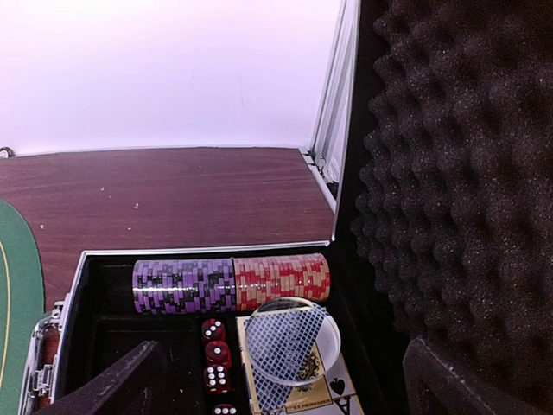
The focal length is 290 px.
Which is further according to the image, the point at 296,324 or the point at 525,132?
the point at 296,324

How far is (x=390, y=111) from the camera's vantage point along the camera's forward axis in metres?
0.149

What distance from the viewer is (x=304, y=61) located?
1.263 ft

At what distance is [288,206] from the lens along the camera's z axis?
33.4 cm

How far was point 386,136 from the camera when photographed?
15.5cm

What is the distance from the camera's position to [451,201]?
110mm

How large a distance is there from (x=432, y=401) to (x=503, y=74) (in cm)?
11.1

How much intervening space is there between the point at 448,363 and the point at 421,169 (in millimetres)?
88

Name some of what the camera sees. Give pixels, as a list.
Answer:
- clear disc (289, 340)

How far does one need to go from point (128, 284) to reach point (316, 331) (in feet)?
0.463

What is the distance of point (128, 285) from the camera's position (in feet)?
0.638

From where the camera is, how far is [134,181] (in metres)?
0.327

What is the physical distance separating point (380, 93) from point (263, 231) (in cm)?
18.3

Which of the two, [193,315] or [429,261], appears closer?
[429,261]

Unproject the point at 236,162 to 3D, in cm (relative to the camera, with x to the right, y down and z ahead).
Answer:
(-6.0, -5.9, 39.4)

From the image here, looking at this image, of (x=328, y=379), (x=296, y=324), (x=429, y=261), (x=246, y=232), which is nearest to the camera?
(x=429, y=261)

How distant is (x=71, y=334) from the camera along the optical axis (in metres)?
0.139

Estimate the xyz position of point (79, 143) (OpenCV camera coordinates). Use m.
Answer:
(-0.313, -0.097, 0.375)
